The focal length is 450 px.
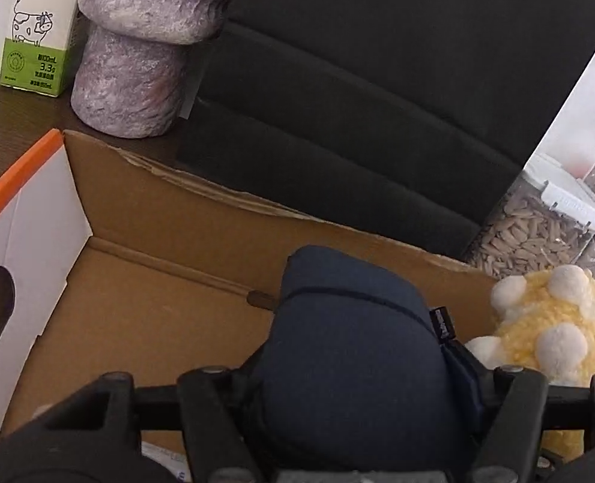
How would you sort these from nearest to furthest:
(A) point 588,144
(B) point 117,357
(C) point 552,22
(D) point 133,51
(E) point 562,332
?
(E) point 562,332 → (B) point 117,357 → (C) point 552,22 → (D) point 133,51 → (A) point 588,144

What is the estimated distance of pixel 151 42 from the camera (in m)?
0.324

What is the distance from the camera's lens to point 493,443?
0.217ft

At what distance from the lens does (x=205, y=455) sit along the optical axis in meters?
0.068

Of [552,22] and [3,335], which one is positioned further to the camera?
[552,22]

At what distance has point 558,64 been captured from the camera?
268 millimetres

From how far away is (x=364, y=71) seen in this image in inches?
12.12

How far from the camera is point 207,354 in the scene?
0.769 ft

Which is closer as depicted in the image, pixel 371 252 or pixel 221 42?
pixel 371 252

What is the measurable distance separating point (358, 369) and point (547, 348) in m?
0.065

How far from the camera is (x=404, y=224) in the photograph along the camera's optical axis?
1.186 feet

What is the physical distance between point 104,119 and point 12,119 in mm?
89

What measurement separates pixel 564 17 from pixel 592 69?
0.159 meters

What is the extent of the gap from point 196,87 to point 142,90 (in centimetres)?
6.3

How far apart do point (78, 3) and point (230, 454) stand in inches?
14.53

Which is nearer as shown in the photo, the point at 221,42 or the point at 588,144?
the point at 221,42

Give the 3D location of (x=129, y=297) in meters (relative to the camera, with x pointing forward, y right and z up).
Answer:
(0.240, -0.095, -0.031)

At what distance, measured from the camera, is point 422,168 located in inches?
13.29

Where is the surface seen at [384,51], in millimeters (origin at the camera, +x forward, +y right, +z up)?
(297, 59, 137)

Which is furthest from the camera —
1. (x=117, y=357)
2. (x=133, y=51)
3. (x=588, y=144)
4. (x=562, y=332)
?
(x=588, y=144)

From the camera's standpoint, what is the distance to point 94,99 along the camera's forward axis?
34.5 centimetres

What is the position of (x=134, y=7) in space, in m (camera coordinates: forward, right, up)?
(0.287, -0.128, 0.172)

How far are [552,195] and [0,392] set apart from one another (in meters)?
0.387
